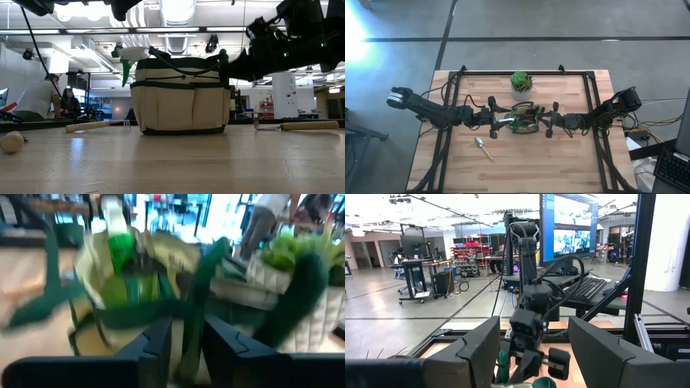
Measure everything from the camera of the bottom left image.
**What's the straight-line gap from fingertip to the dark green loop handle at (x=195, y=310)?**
1.6 centimeters

